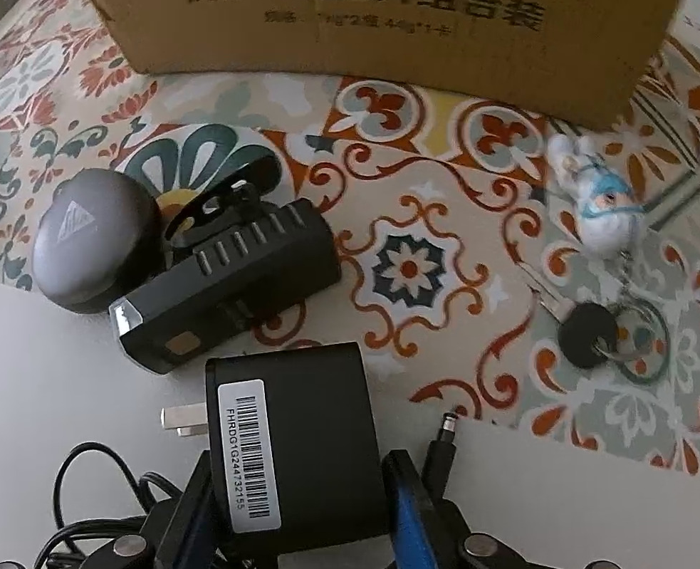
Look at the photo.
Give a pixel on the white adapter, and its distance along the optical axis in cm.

Not visible.

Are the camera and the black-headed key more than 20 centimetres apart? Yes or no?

No.

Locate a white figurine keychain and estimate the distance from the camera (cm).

601,204, 13 centimetres

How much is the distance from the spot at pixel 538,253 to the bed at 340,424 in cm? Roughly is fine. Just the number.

No bed in this image.

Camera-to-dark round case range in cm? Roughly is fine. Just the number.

13

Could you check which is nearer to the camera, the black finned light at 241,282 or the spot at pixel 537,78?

black finned light at 241,282

